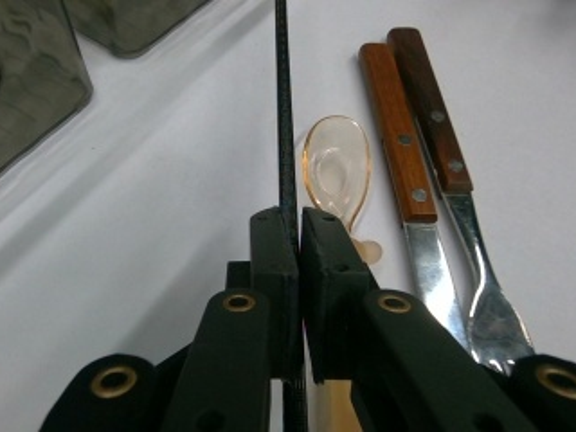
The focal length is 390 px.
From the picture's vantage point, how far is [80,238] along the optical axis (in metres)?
0.136

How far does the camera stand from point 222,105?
0.576 ft

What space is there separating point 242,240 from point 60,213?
68 millimetres

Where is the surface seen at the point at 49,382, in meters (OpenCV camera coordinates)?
(-0.073, 0.051, 0.113)

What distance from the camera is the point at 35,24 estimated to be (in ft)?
0.396

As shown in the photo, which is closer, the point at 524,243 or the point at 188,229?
the point at 188,229

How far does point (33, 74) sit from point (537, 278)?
0.667 feet

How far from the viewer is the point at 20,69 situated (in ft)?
0.407

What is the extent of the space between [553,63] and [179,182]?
0.714ft

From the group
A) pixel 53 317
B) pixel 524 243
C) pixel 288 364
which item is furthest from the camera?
pixel 524 243

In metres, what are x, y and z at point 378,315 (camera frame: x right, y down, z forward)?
(0.016, 0.017, 0.070)

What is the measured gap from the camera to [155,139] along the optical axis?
0.161 m

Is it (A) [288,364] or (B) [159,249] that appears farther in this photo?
(B) [159,249]

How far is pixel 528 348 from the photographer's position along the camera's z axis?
0.142 meters

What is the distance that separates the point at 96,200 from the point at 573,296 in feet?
0.615

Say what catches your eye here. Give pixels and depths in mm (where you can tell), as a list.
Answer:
- thin black chopstick (283,108)
- wood-handled knife (402,153): 165 mm
- translucent amber spoon (337,170): 168 mm
- white table (101,297): 128 mm

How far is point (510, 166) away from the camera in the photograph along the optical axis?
0.611 feet

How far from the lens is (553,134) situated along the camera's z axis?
0.660 ft
